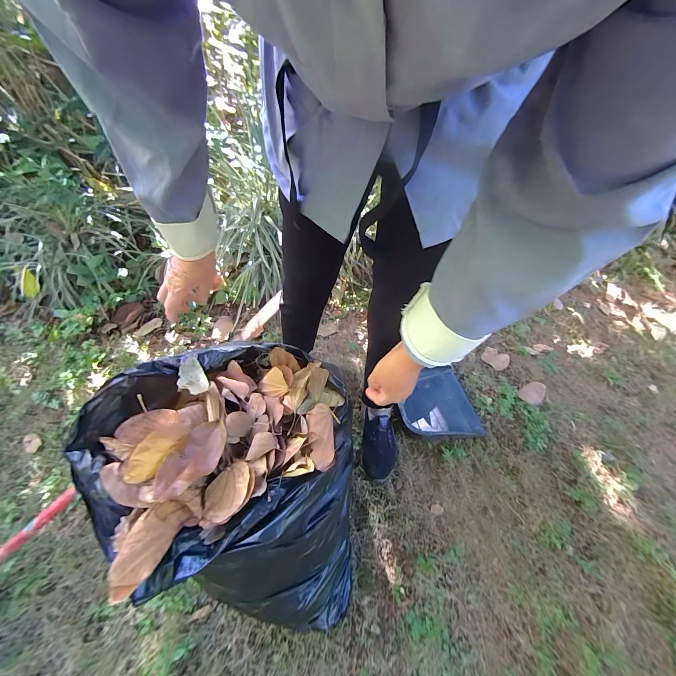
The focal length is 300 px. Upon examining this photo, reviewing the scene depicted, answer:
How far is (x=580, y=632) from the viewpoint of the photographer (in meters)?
0.588

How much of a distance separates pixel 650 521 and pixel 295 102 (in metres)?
1.165

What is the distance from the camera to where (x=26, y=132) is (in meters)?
1.148

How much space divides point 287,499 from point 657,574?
2.832 feet

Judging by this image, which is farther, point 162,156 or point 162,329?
point 162,329

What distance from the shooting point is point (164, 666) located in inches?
19.69

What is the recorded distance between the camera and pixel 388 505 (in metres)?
0.721

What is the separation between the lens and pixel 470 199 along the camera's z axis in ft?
1.202

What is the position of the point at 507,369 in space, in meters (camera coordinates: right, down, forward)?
(0.603, 0.112, 1.074)

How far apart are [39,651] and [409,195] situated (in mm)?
937

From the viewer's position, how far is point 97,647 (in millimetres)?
522

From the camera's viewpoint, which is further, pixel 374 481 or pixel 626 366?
pixel 626 366

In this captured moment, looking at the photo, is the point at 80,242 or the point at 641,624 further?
the point at 80,242

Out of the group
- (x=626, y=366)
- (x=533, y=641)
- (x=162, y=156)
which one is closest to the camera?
(x=162, y=156)

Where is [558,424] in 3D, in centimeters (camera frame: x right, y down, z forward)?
(66.9, 26.3, 91.6)

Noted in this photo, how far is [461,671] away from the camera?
1.793ft

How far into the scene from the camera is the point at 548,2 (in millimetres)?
131

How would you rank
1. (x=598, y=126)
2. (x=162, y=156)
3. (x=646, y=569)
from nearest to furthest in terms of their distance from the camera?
(x=598, y=126) < (x=162, y=156) < (x=646, y=569)

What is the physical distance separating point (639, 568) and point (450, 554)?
1.399ft

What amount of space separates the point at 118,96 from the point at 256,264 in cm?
88.1

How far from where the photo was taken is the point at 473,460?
0.826 metres

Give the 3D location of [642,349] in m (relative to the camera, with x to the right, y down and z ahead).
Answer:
(1.186, 0.043, 1.176)

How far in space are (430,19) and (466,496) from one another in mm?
868
